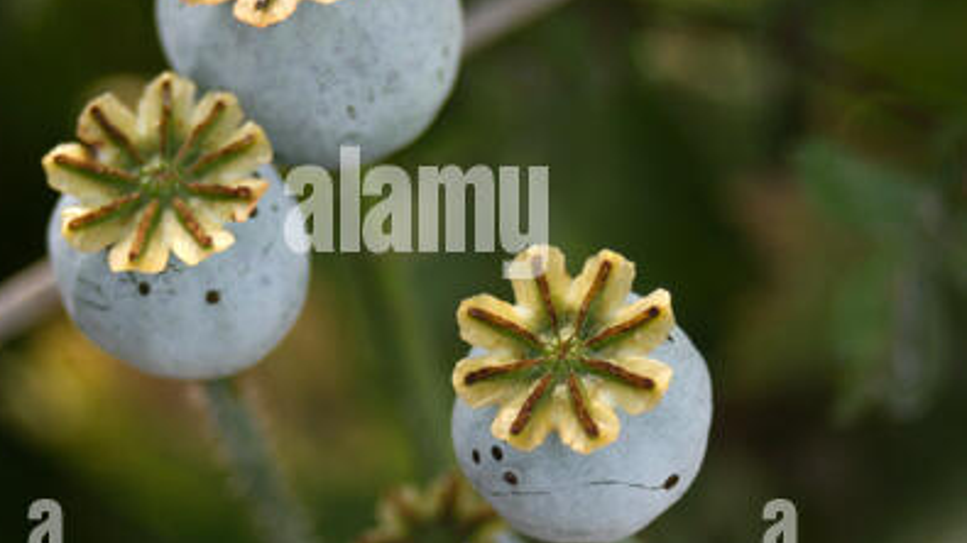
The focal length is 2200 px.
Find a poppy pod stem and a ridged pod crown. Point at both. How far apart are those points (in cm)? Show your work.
Poppy pod stem: at (265, 485), depth ≈ 28.7 cm
Ridged pod crown: at (160, 174), depth ≈ 26.5 cm
Gap across the image ≈ 4.1 cm
Depth gap = 28.7 - 26.5 = 2.2 cm
Distance = sqrt(gap across the image^2 + depth gap^2) = sqrt(4.1^2 + 2.2^2) = 4.7 cm
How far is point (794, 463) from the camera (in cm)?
41.1
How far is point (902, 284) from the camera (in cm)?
35.0
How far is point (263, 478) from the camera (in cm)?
28.6
